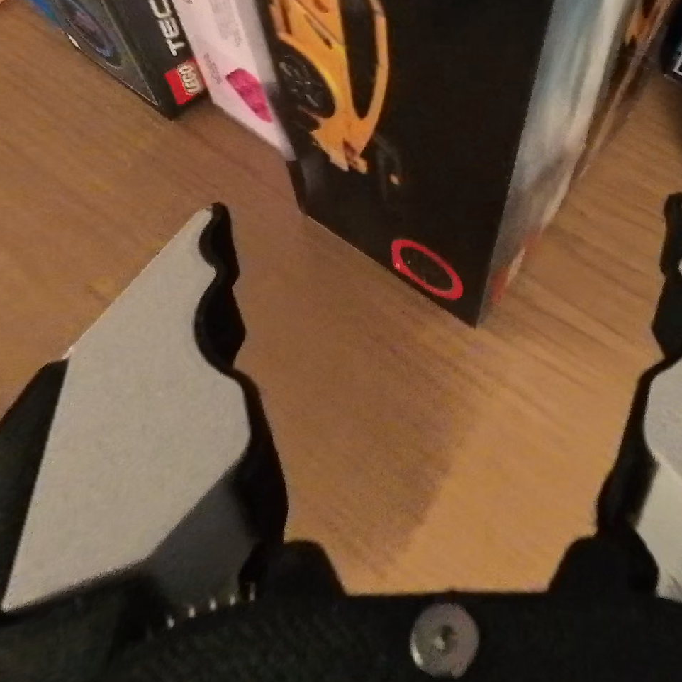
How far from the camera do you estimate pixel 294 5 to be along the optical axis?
0.13 metres

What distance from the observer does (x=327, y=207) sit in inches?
8.63

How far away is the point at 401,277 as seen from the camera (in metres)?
0.22

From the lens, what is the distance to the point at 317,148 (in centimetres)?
18.4

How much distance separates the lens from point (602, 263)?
22.3 centimetres

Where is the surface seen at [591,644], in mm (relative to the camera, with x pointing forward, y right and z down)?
(52, 22, 26)

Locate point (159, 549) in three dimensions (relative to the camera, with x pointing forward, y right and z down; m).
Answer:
(0.070, -0.018, 0.021)

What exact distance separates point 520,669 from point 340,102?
138mm

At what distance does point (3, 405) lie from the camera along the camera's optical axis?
230 mm

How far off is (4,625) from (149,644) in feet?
0.06

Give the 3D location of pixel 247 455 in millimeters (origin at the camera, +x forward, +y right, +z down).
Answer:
(78, -10, 13)

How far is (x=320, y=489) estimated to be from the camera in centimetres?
20.9

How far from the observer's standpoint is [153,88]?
0.25 meters

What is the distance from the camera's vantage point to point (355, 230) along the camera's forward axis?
0.718 ft
